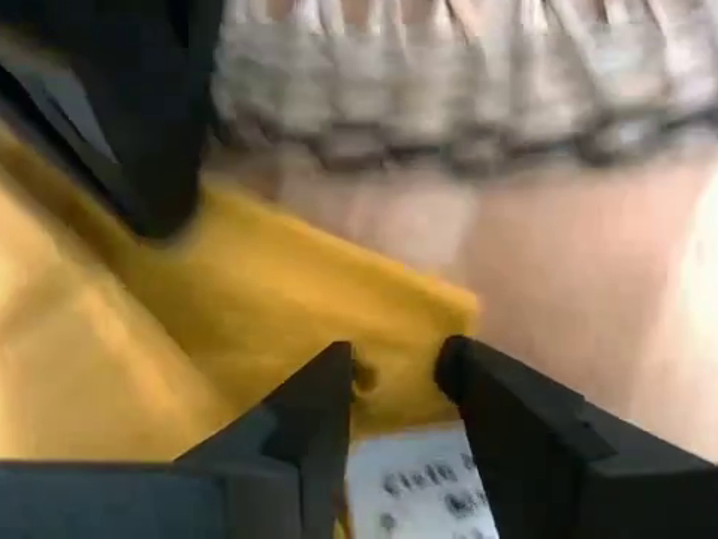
please estimate depth for the spot at (x=247, y=240)
Roughly is fine. Answer in a sentence.
The photo places the spot at (x=247, y=240) at a depth of 11 centimeters.
Estimate, in the real 3D scene, the distance from the spot at (x=386, y=186) to the spot at (x=162, y=168). Roughly is fine. Answer in a sentence.
Going straight from the spot at (x=386, y=186) to the spot at (x=162, y=168) covers 5 centimeters.
how far between the spot at (x=178, y=285) and the spot at (x=519, y=142)
Roughly is fine. Answer in a sentence.
Measured point to point, the spot at (x=178, y=285) and the spot at (x=519, y=142) are 8 centimeters apart.
